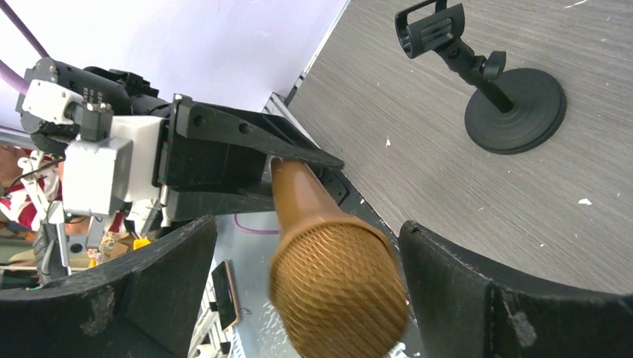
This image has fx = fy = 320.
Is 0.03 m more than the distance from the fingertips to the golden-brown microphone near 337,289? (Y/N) N.
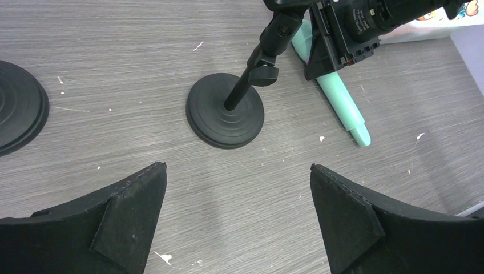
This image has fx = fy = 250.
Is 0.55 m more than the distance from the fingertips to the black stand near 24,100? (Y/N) Y.
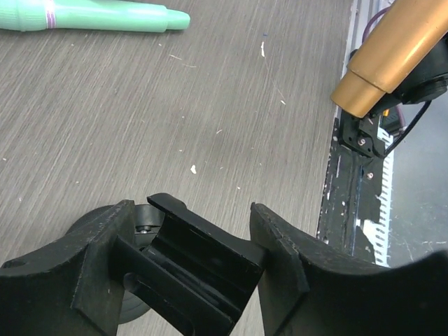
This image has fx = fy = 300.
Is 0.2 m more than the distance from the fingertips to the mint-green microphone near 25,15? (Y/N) N.
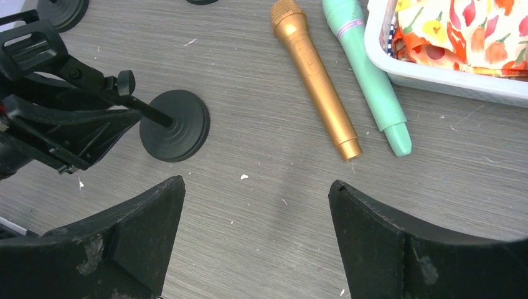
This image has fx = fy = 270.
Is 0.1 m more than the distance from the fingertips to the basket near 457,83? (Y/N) N.
